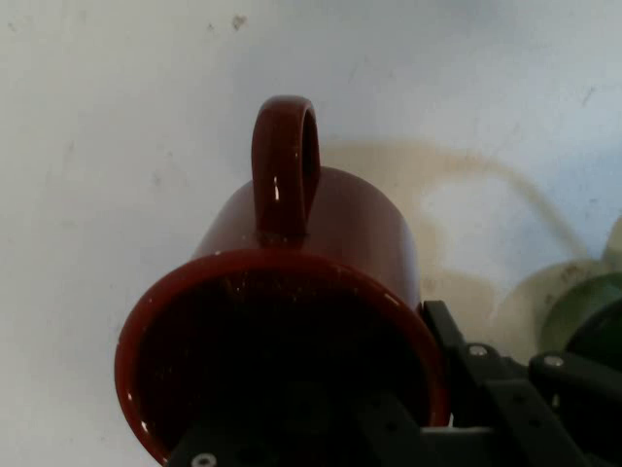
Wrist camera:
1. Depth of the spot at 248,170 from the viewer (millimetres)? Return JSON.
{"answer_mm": 342}
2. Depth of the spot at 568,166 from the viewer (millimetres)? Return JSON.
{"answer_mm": 304}
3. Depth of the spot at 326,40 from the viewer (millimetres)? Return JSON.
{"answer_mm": 326}
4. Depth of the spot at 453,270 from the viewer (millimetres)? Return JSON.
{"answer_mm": 322}
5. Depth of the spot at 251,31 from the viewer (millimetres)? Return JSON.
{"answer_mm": 334}
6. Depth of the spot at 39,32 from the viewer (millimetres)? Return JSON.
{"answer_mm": 363}
